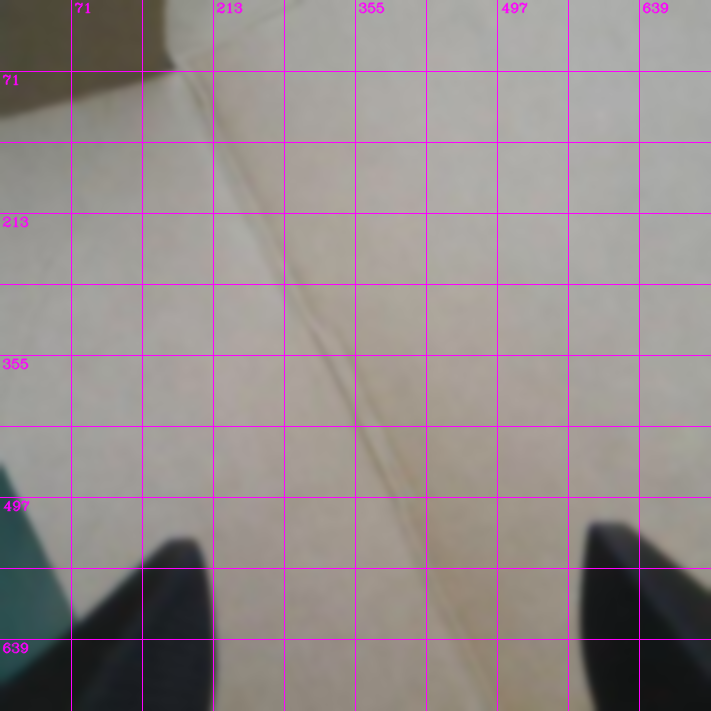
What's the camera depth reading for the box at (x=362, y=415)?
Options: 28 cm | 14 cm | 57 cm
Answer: 28 cm
